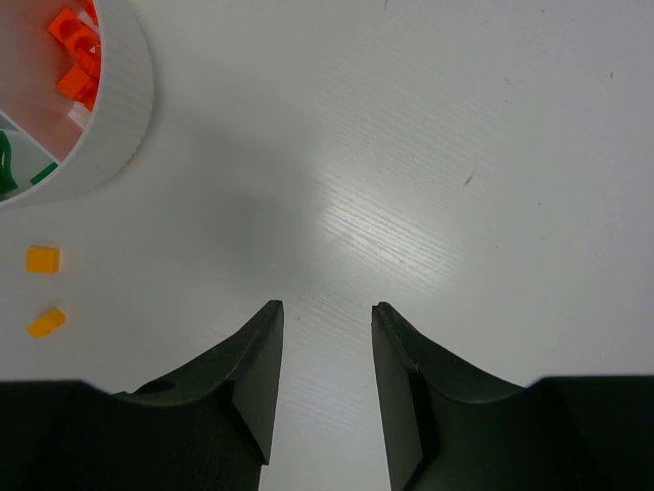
Seen from the camera, the point at (309, 78) lies at a depth of eleven inches.
In the comparison between the point at (557, 19) and the point at (599, 280), the closer to the camera is the point at (557, 19).
The depth of the point at (420, 419) is three inches.
Between the point at (253, 335) and the point at (179, 359), the one lying at greater depth is the point at (179, 359).
As far as I can tell, the point at (326, 348) is twelve inches from the camera.
As the crow flies, the point at (179, 359) to the point at (253, 335) is nine inches.
